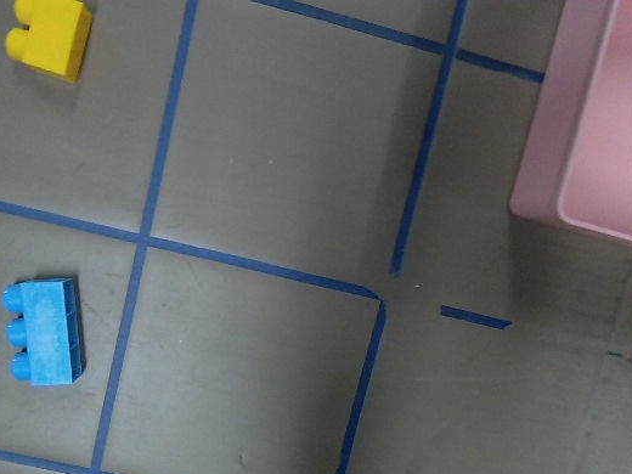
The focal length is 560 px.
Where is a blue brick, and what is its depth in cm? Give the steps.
Location: (44, 331)
Edge pixels: (38, 281), (46, 384)
Size in the image = √((46 - 38)² + (384 - 281)²) = 103 px
Real size ≈ 9.4 cm
Distance from the camera = focal length × real size / size in the image = 560 × 9.4 / 103 = 51.1 cm
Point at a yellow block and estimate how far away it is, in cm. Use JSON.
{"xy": [52, 41], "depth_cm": 47.4}
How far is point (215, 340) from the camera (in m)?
0.548
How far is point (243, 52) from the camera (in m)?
0.514
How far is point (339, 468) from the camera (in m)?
0.573
